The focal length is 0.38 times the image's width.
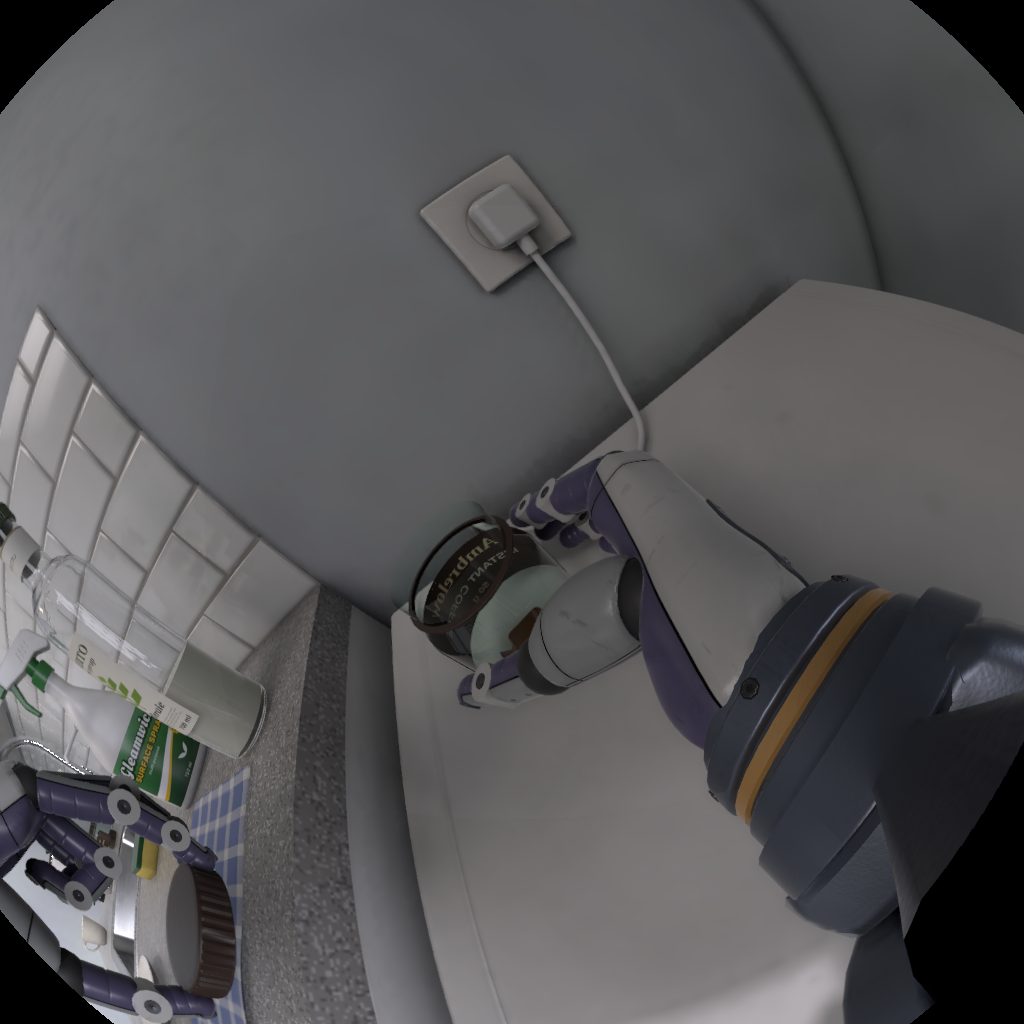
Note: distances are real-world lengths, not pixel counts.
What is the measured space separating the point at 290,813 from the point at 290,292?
0.351 meters

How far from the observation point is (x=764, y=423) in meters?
0.215

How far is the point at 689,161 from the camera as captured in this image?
0.230 metres

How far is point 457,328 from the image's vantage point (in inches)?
10.79

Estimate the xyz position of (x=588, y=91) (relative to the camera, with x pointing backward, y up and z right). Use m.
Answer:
(-0.185, 0.351, 0.064)

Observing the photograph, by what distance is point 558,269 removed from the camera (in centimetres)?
26.8

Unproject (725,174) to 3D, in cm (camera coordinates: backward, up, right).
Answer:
(-24.0, 33.1, 20.9)

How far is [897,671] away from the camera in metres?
0.032

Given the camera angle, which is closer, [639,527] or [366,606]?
[639,527]

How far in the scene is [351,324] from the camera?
25.1 cm

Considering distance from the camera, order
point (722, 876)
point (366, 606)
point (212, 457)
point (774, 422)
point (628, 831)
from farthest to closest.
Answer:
point (366, 606)
point (212, 457)
point (774, 422)
point (628, 831)
point (722, 876)

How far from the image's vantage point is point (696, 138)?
0.217m

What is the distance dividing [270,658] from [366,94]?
504 mm

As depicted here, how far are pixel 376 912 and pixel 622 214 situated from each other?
533 mm

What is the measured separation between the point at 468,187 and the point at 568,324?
0.451 feet

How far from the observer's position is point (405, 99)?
16.6 cm

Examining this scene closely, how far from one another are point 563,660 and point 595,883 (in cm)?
11.8

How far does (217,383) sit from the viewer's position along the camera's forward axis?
0.780 feet

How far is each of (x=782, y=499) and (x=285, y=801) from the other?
345 mm

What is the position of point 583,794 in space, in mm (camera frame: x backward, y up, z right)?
(-146, -130, 33)

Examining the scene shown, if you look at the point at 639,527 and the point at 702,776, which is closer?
the point at 639,527

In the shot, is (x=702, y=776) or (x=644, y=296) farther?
(x=644, y=296)

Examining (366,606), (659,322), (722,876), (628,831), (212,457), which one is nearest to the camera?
(722,876)
